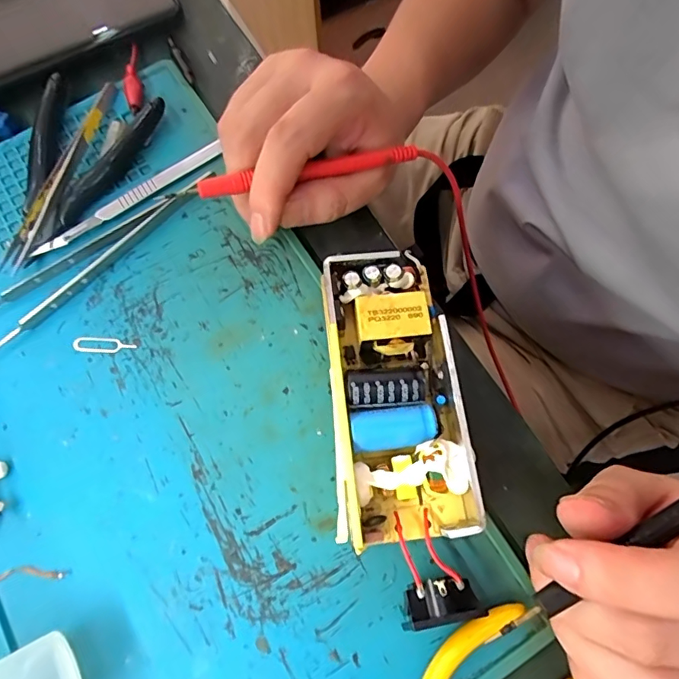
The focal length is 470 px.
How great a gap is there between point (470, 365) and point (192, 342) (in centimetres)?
14.5

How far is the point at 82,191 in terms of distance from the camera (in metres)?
0.267

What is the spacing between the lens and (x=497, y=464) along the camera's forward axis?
228 millimetres

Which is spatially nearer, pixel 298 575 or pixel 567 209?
pixel 298 575

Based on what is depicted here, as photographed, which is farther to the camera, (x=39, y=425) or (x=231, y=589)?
(x=39, y=425)

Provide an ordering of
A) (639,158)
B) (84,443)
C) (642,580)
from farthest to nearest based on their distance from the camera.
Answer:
(639,158) → (84,443) → (642,580)

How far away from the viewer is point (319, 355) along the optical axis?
24.3 cm

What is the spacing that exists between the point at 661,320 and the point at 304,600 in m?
0.277

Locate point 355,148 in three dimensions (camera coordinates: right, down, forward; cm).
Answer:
(0.8, -9.8, 24.1)

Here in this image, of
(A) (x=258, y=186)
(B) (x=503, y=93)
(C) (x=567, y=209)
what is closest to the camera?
(A) (x=258, y=186)

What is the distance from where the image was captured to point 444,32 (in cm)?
32.5

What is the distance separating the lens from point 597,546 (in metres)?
0.143

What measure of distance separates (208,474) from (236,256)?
11.6cm

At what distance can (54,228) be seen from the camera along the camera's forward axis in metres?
0.261

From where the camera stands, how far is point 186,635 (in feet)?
0.685

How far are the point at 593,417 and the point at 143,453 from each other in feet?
1.300

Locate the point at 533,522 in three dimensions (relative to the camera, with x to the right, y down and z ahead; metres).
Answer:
(0.090, 0.085, 0.218)

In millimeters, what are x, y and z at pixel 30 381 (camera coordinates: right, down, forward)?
(-159, 22, 243)

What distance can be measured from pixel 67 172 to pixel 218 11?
150 millimetres

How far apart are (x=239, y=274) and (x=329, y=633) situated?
0.588 ft

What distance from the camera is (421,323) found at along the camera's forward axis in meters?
0.221

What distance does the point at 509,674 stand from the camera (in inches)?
7.84
